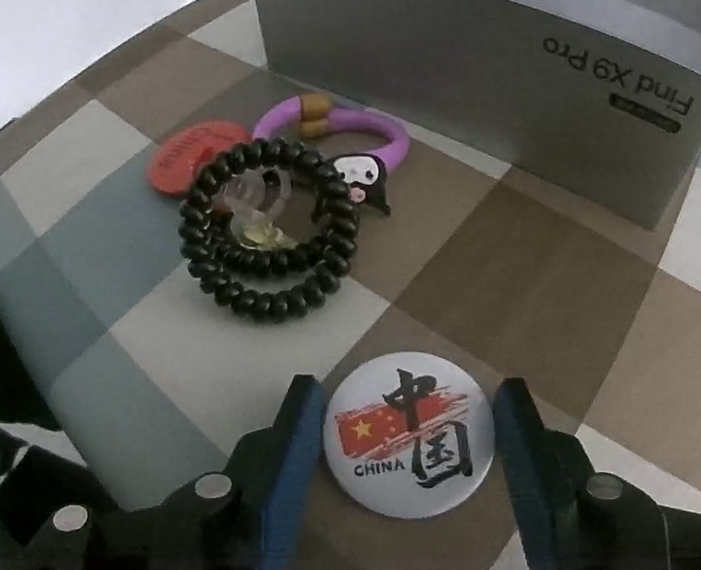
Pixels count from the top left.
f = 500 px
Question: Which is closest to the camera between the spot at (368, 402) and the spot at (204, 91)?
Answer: The spot at (368, 402).

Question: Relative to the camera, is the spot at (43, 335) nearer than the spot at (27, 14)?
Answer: Yes.

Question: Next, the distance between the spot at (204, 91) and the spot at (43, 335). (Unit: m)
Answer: ~0.130m.

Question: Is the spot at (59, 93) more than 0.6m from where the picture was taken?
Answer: No.

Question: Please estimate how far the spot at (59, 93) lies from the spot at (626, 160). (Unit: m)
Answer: ~0.279m.

